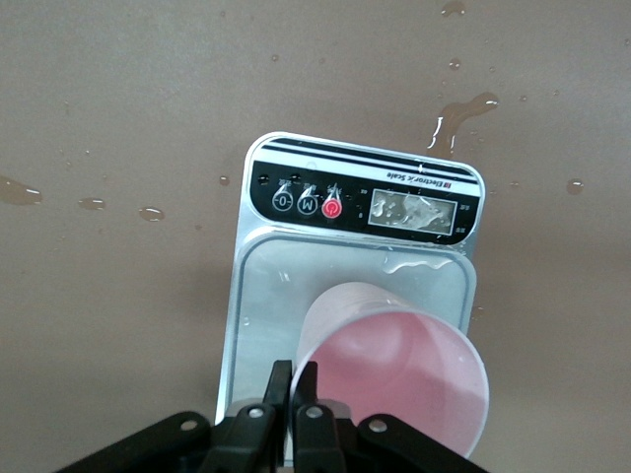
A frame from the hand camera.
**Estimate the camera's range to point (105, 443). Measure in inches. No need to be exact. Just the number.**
10

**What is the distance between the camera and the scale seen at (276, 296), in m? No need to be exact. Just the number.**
0.22

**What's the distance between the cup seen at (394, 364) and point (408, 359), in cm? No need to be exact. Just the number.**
1

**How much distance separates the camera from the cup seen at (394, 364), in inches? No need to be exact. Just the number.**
8

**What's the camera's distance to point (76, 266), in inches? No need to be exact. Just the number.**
9

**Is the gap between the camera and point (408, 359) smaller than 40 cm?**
yes

